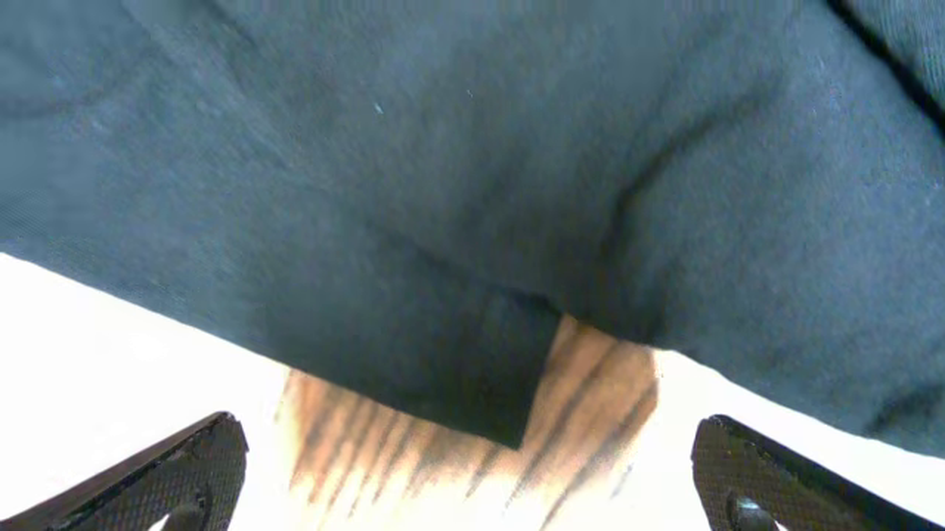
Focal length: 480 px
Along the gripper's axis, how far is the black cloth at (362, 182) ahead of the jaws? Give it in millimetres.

roughly 35 millimetres

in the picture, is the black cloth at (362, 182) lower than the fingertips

no

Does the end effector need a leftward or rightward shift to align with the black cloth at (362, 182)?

left

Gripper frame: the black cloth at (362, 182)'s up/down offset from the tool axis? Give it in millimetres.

43 millimetres up

